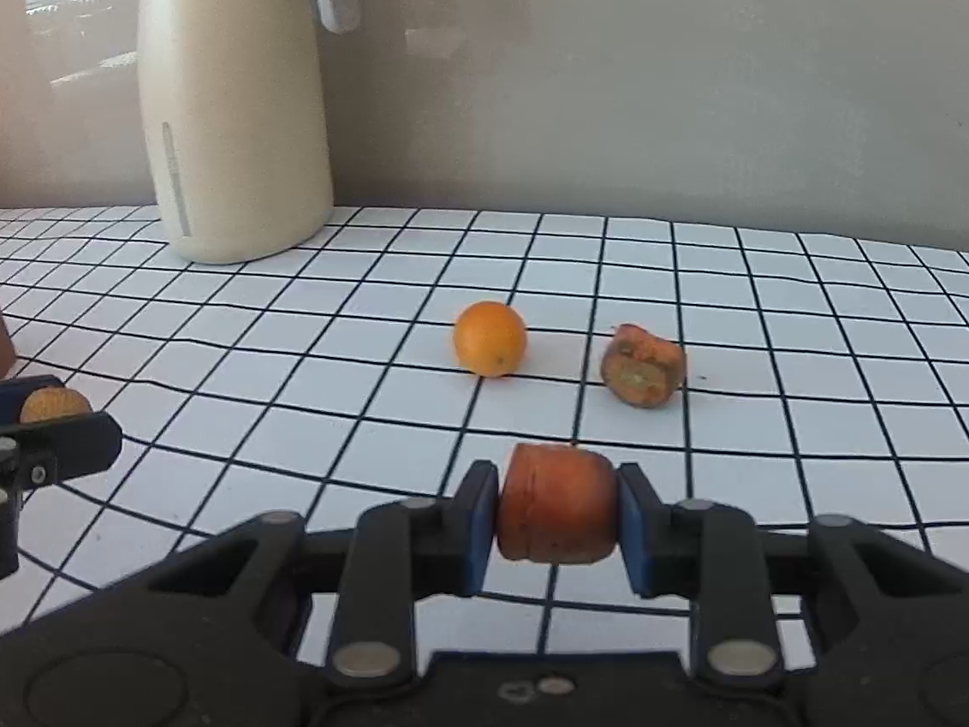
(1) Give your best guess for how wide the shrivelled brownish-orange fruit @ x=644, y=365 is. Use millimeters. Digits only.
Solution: 35
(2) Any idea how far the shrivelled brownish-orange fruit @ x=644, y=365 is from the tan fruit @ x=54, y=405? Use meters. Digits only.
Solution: 0.218
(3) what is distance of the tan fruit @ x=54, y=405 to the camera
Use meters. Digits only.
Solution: 0.145
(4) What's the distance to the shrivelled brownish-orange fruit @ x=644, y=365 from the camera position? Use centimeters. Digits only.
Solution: 26.0
